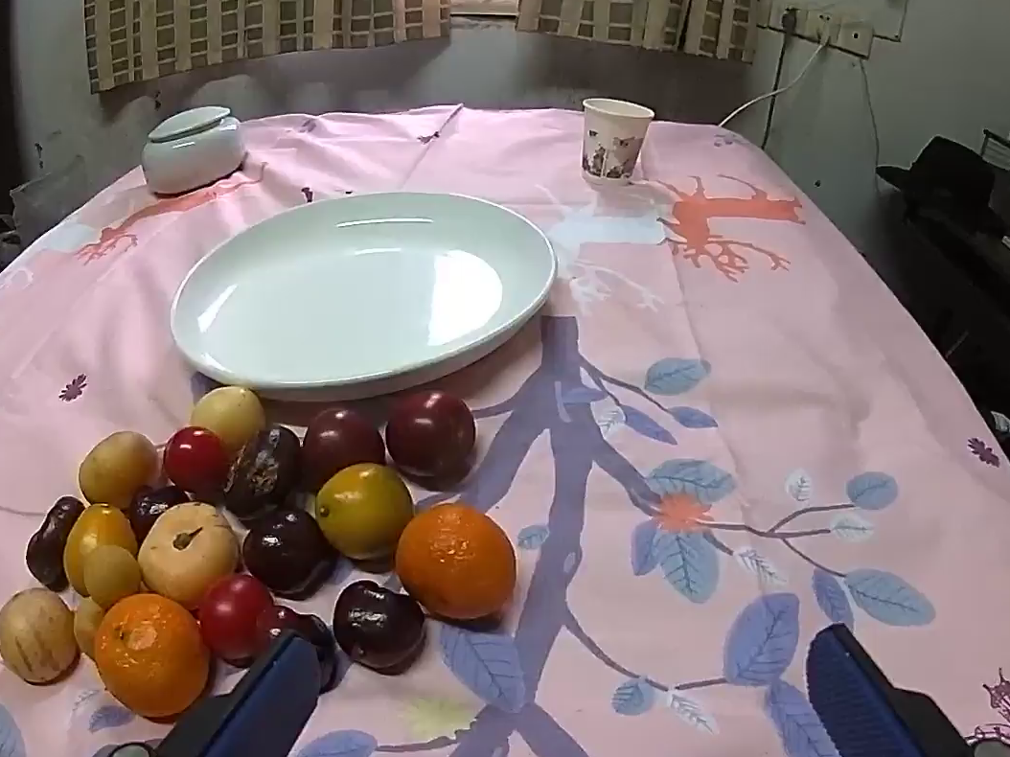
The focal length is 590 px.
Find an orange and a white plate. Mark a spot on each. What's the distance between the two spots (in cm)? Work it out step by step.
Orange: at (457, 563), depth ~ 20.2 cm
White plate: at (361, 295), depth ~ 37.3 cm
Gap across the image ~ 18.0 cm
Depth gap = 37.3 - 20.2 = 17.1 cm
Straight-line distance = sqrt(gap across the image**2 + depth gap**2) = sqrt(18.0**2 + 17.1**2) = 24.8 cm
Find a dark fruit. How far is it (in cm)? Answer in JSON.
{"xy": [378, 624], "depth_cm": 19.6}
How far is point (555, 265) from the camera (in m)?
0.36
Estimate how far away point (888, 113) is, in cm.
106.3
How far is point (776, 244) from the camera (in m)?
0.47
